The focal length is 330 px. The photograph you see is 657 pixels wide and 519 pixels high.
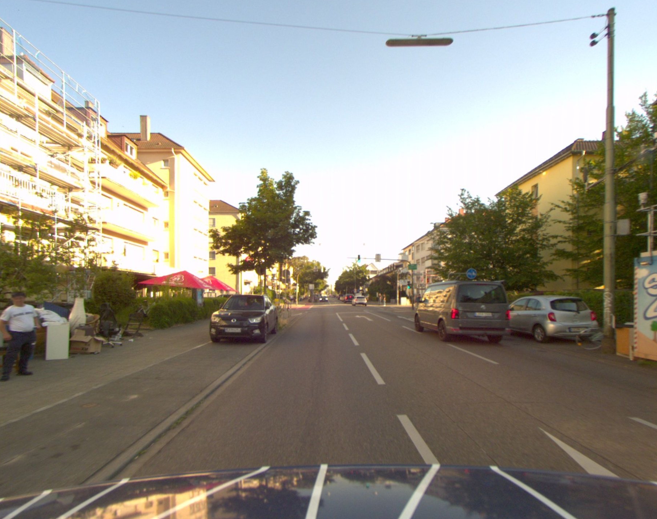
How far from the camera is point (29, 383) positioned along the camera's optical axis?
18.9 ft

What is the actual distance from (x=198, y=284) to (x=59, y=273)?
11.2m

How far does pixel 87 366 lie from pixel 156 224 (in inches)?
959

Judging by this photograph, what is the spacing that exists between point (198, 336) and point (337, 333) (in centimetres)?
559

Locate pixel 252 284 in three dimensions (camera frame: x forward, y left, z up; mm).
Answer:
(62031, 15316, -4693)

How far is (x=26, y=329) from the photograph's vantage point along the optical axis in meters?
5.79

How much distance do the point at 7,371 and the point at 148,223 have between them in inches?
946

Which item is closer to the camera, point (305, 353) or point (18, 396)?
point (18, 396)

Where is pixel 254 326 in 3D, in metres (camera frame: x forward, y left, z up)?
(9.99, 2.45, -2.07)

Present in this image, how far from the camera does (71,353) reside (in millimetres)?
7766

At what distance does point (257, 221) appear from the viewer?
45.6 ft

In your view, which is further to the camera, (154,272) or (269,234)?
(154,272)

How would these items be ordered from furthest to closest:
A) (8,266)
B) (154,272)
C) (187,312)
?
(154,272), (187,312), (8,266)

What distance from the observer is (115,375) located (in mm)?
6434

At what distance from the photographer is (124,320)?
1350cm

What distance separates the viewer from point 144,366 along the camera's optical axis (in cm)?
732

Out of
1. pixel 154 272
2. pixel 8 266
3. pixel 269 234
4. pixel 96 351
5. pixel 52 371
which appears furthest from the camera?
pixel 154 272

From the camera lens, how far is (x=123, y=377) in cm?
631

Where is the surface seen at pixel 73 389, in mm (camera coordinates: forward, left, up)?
(5507, 4612, -2281)

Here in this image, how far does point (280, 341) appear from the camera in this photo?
11.8 meters

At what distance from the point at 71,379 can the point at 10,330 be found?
1.32 meters

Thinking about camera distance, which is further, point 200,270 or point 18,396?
point 200,270

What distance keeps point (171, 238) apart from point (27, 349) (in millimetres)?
25511
